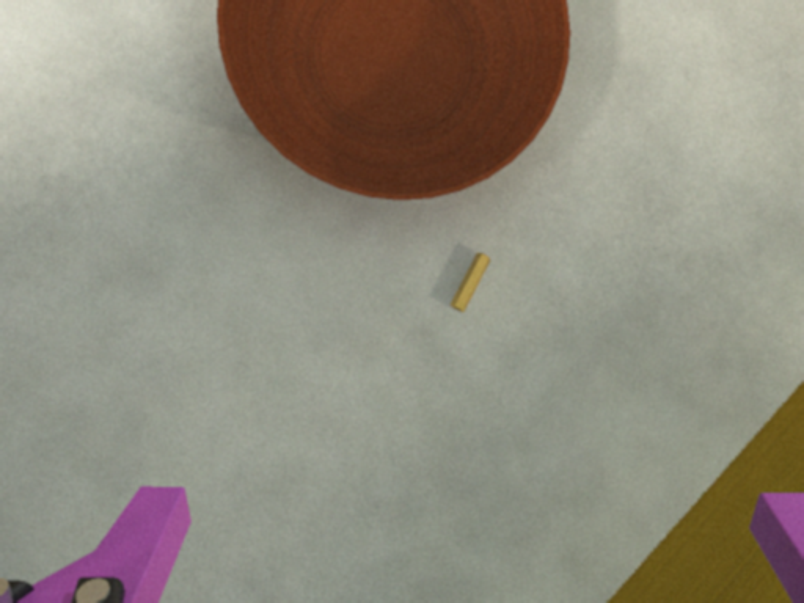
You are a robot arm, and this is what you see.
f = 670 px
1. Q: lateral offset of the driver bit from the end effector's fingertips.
2.2 cm to the right.
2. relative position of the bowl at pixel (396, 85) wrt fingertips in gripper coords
2.2 cm to the left, 2.4 cm up and 31.7 cm forward.
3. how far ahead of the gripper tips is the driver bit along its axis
26.1 cm.
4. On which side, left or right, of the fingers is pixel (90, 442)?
Left.
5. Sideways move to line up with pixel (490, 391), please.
3.5 cm to the right.
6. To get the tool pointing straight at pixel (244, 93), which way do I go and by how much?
9.9 cm to the left and 2.8 cm up.
